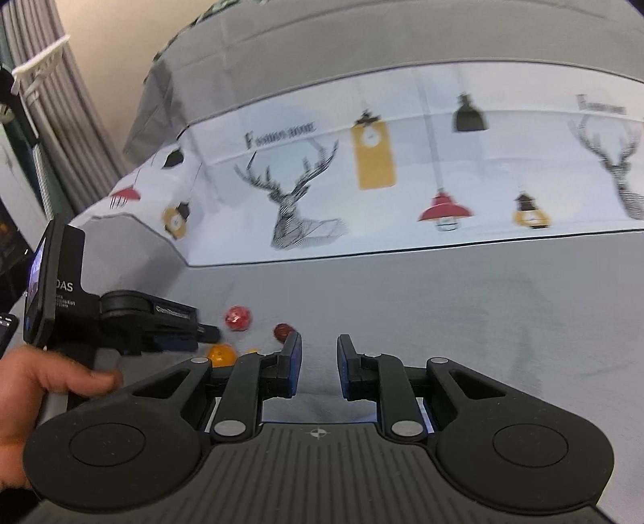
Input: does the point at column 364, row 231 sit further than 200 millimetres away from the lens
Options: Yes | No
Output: Yes
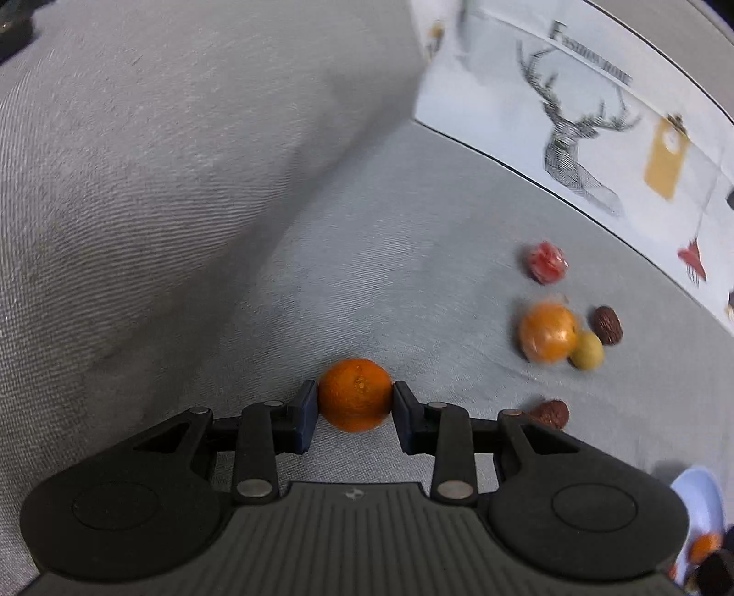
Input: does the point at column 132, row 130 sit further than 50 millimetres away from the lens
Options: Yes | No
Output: Yes
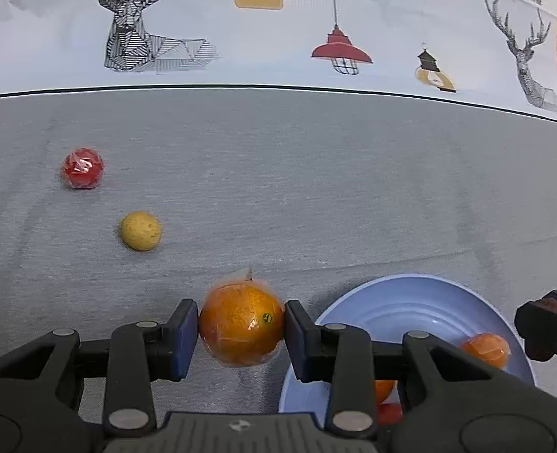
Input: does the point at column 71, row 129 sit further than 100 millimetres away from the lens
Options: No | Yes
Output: Yes
